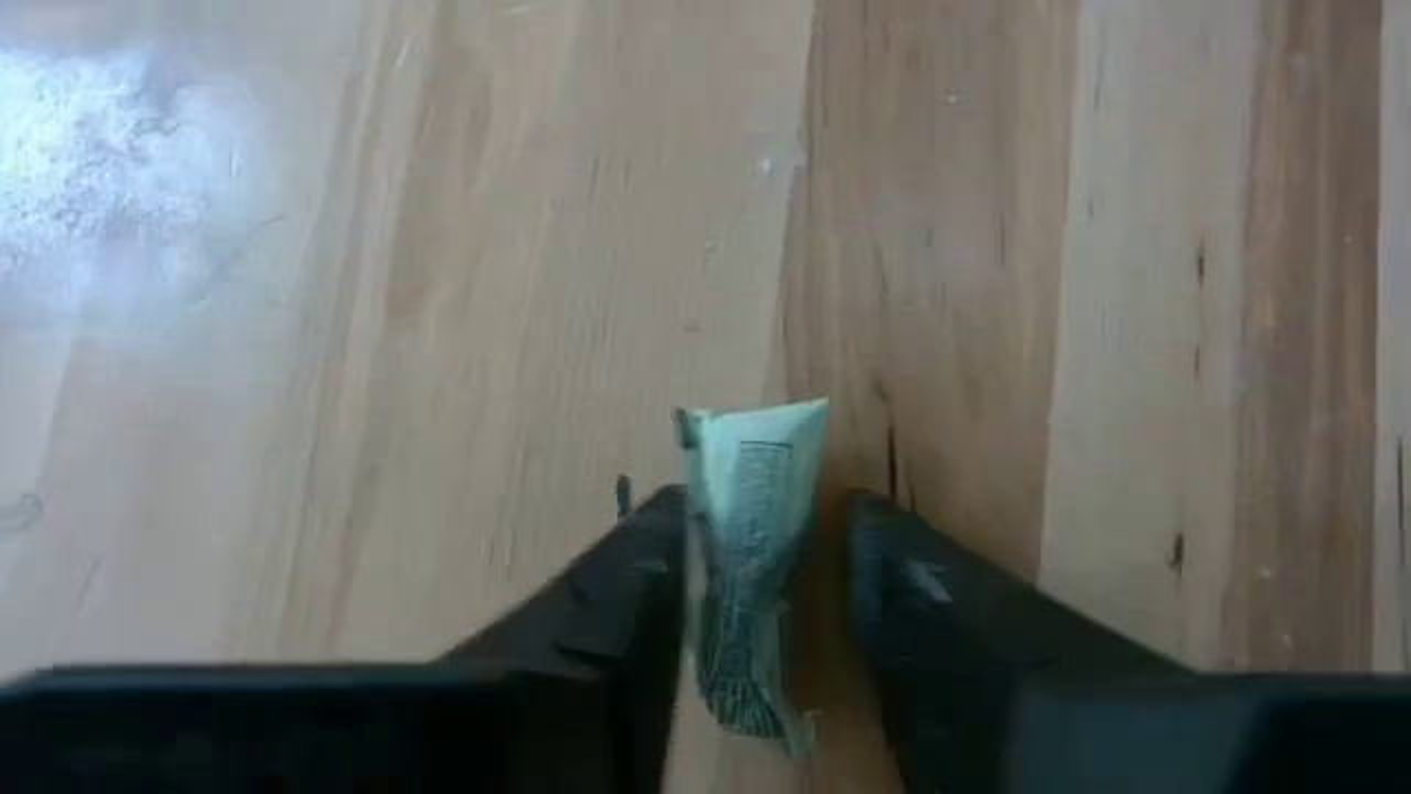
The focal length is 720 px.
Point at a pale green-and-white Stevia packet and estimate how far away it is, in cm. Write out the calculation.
Location: (752, 448)
Opposite edges: (752, 411), (752, 735)
Size in the image = 735 − 411 = 324 px
Real size ≈ 4.5 cm
Depth = focal length × real size ÷ size in the image = 720 × 4.5 ÷ 324 = 10.0 cm
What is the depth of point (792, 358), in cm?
11.8
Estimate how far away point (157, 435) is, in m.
0.134
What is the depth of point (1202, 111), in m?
0.114
